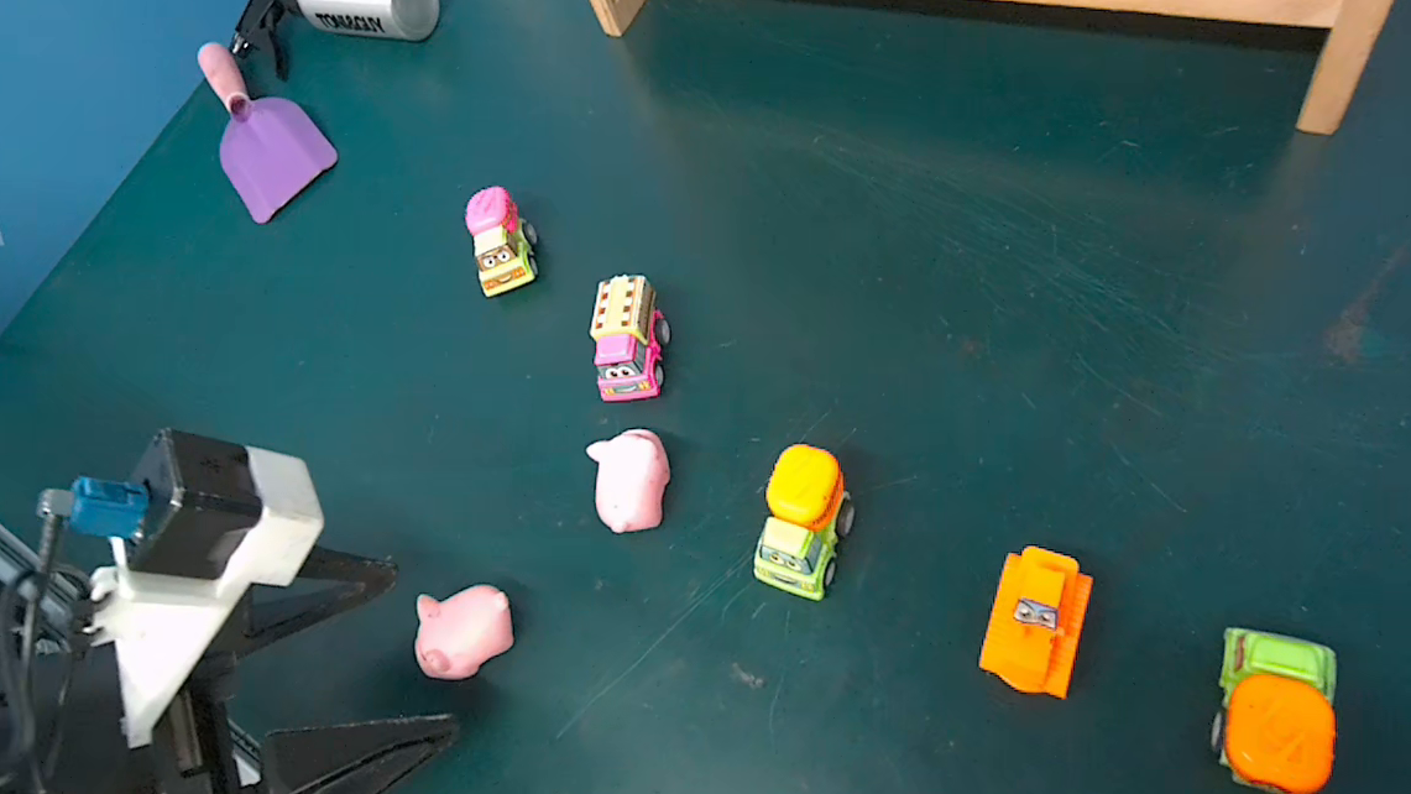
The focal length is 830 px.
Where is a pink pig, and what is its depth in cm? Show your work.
Pixel: (468, 623)
Edges: (416, 642), (511, 624)
Size in pixels = √((511 − 416)² + (642 − 624)²) = 97 px
True size ≈ 4.1 cm
Depth = focal length × true size / size in pixels = 830 × 4.1 / 97 = 35.1 cm
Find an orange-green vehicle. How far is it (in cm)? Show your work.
Pixel: (806, 526)
Edges: (784, 589), (826, 452)
Size in pixels = √((826 − 784)² + (589 − 452)²) = 143 px
True size ≈ 5.3 cm
Depth = focal length × true size / size in pixels = 830 × 5.3 / 143 = 30.8 cm
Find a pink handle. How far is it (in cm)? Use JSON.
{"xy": [220, 67], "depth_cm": 63.6}
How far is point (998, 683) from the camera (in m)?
0.303
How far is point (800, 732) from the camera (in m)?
0.318
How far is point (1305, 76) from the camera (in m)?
0.369
